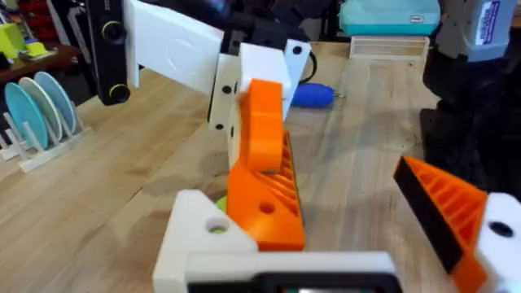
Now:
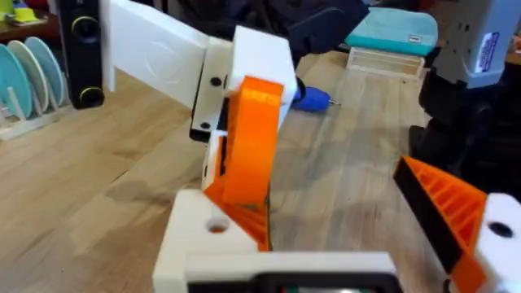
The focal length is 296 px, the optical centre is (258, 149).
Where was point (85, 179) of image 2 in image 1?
[103, 201]
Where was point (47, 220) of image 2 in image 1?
[71, 245]
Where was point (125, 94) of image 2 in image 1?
[135, 113]
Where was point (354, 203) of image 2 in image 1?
[368, 195]
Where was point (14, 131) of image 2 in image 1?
[34, 162]
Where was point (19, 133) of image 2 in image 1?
[39, 164]
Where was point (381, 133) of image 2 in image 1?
[390, 121]
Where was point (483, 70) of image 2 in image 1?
[485, 42]
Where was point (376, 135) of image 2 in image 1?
[385, 123]
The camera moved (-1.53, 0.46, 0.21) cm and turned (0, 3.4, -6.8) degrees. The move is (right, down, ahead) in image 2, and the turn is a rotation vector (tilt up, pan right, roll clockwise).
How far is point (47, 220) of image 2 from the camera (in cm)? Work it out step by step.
Match in image 1: (71, 245)
Lens distortion: small
Corrected for the turn = (71, 245) rotated by (0, -3.4, 6.8) degrees = (35, 224)
Shift in x = 35 - 47 = -12 px
Pixels from centre = 35 - 258 = -223 px
Depth = (focal length * move right - pixels from centre * move ahead) / shift = (296 * (-1.53) - (-223) * 0.21) / (-12) = (-452.88 - (-46.83)) / (-12) = -406.05 / (-12) = 33.8 cm
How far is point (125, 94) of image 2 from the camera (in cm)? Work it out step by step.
Match in image 1: (135, 113)
Lens distortion: small
Corrected for the turn = (135, 113) rotated by (0, -3.4, 6.8) degrees = (119, 96)
Shift in x = 119 - 125 = -6 px, too small to triangulate
Depth by eye ~ 59.7 cm
